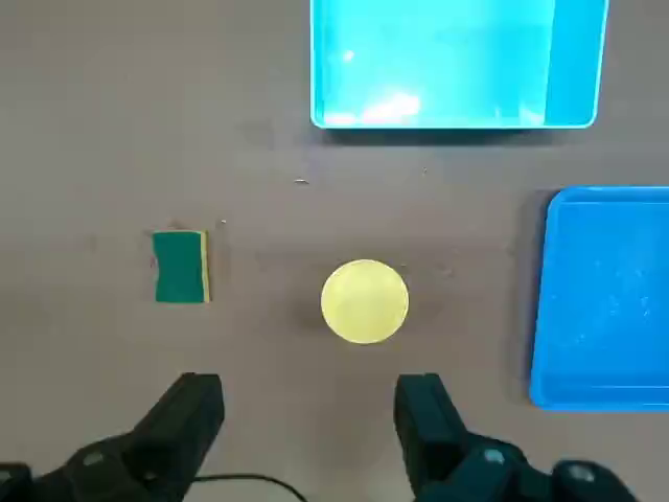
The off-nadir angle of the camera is 11°.
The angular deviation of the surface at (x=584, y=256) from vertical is 90°.
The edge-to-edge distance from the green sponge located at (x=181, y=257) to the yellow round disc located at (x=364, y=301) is 7 inches.
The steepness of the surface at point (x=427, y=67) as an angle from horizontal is 0°.
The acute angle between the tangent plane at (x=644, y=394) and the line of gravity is 35°.
